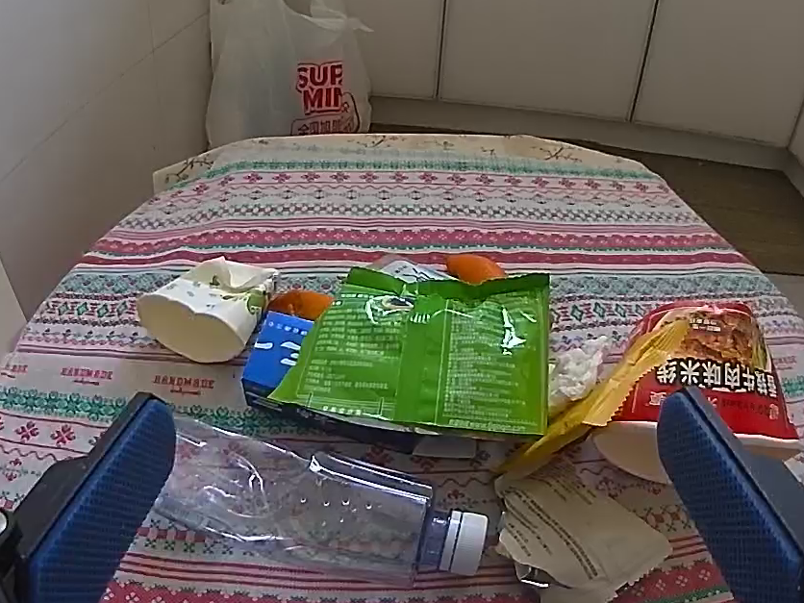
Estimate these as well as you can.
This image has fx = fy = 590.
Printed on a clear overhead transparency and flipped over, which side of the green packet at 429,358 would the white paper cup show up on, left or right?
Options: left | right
right
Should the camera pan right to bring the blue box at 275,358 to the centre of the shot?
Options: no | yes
no
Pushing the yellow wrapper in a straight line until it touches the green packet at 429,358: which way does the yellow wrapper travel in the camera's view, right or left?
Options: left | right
left
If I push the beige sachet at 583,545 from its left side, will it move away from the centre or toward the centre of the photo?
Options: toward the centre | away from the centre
away from the centre
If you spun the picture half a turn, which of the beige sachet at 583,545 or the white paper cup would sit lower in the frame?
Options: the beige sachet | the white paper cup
the white paper cup
